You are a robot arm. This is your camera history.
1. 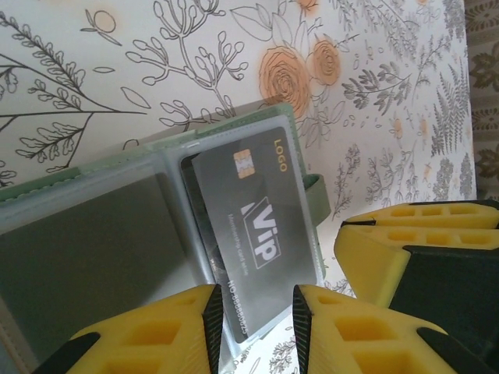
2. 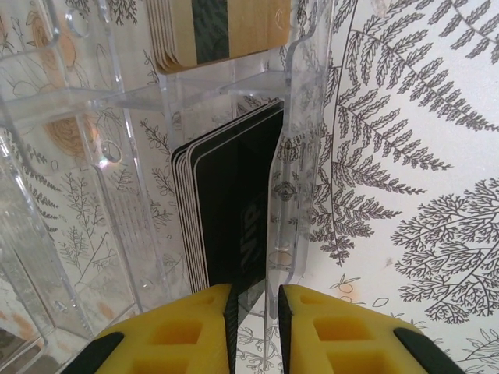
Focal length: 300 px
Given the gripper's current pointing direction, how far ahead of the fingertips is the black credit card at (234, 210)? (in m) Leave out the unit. 0.016
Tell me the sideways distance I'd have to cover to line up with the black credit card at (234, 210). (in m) 0.008 left
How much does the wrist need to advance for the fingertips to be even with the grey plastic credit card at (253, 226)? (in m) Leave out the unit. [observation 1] 0.043
